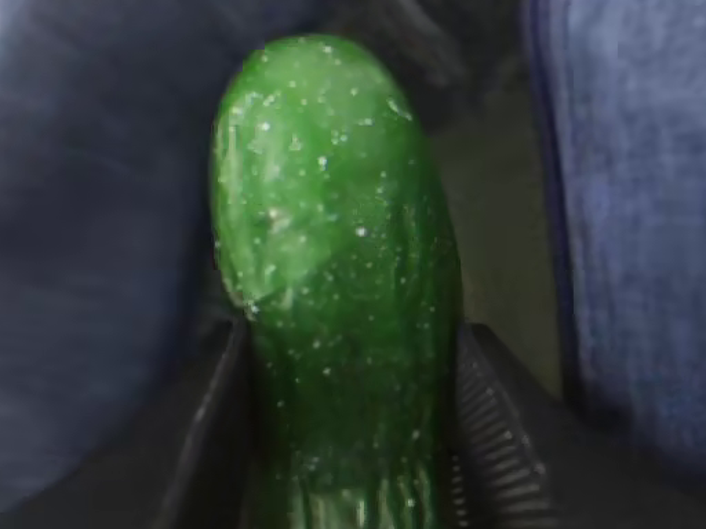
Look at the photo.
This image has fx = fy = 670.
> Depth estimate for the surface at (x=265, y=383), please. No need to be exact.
Around 0.10 meters.
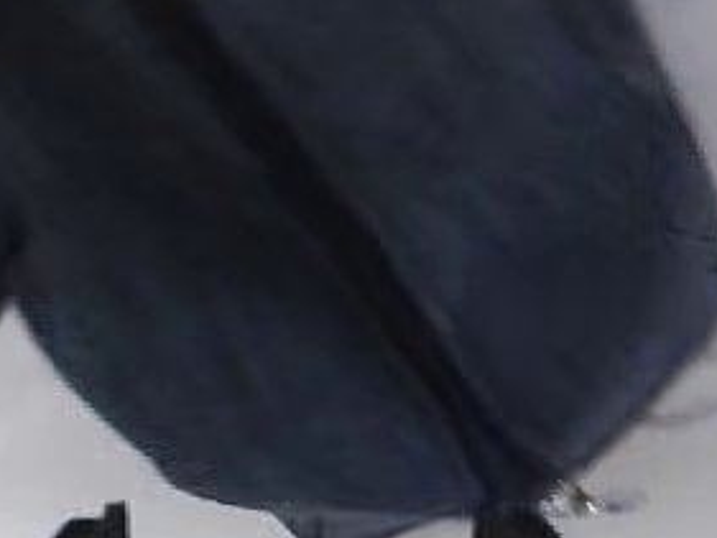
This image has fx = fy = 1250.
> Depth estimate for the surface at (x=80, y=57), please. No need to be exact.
Around 0.17 meters.
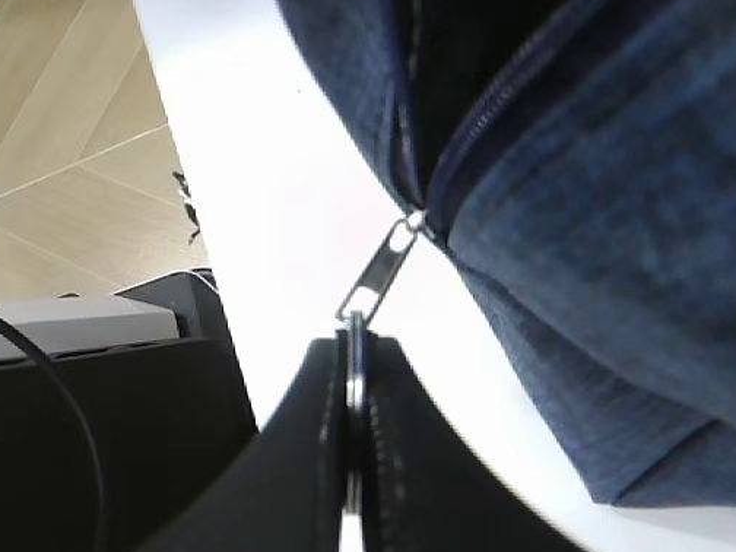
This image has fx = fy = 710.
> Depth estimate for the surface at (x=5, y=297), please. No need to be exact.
Around 1.11 meters.
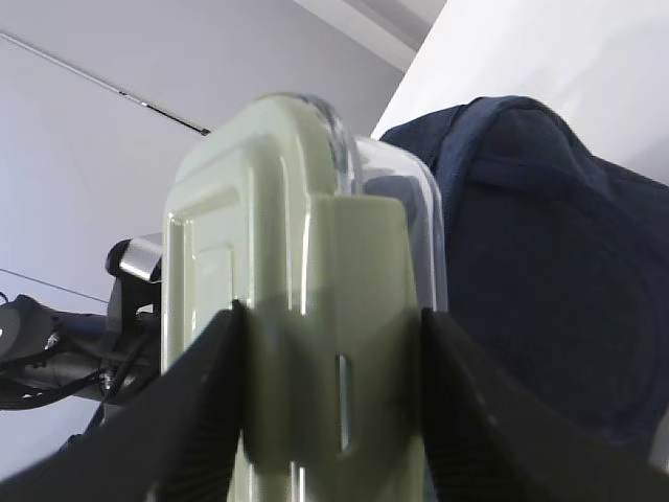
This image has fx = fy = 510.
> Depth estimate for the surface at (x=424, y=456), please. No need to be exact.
Around 0.11 meters.
